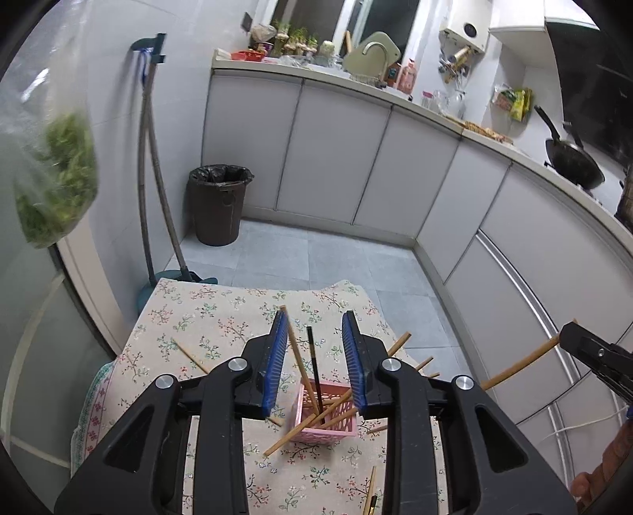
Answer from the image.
[request] The dark bin at pixel (220, 204) or point (439, 100), farther from camera? Reply in plain English.
[reply] The farther one is point (439, 100).
[request] Which of point (273, 108) or point (279, 156) is the shorter distance from the camera? Reply in plain English.
[reply] Point (273, 108) is nearer.
[request] From the camera, how far is the floral tablecloth at pixel (222, 317)? Reply in plain English.
[reply] Depth: 17.1 inches.
[request] I need to know: is point (389, 144) over 20 inches from the camera? (yes/no)
[reply] Yes
[request] Where along the depth axis is point (260, 74), counting from the camera? Reply in plain English.
[reply] Close to 30.6 inches.
[request] Is point (246, 326) less than 7 inches out from the lens? (yes/no)
[reply] No
[request] What's the z-distance of point (236, 404) from the camera? Reply in plain English.
[reply] About 2.5 inches from the camera.
